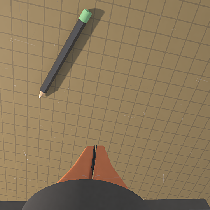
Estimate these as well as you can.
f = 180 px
The Euclidean distance from the pencil located at (65, 51) to the surface at (16, 12) measures 61 mm.
The depth of the pencil located at (65, 51) is 188 mm.
For the surface at (77, 59) versus the surface at (174, 141), the deeper object is the surface at (174, 141).
The distance between the lens and the surface at (16, 12) is 182 mm.
